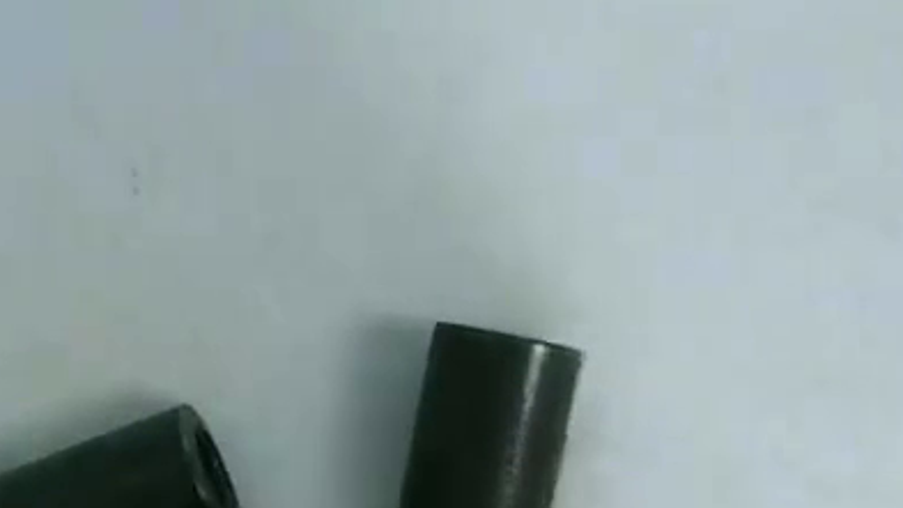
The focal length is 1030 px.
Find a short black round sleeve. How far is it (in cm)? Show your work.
Pixel: (483, 472)
Edge pixels: (405, 467), (551, 495)
Apparent size = √((551 - 405)² + (495 - 467)²) = 149 px
Actual size ≈ 2.0 cm
Depth = focal length · actual size / apparent size = 1030 · 2.0 / 149 = 13.8 cm
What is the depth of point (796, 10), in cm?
14.7
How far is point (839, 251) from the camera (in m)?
0.15
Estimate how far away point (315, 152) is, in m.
0.15
